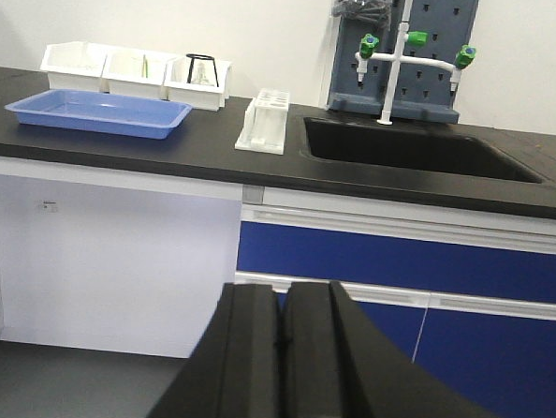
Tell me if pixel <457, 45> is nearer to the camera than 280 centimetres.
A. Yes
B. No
A.
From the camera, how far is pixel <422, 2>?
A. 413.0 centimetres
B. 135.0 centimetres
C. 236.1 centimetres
B.
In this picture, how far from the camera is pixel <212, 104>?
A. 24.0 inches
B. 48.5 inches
B.
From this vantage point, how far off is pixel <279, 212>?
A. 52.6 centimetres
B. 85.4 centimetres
B.
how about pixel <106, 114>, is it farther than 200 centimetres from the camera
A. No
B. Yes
A.
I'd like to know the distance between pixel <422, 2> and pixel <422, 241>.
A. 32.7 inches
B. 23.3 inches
A.
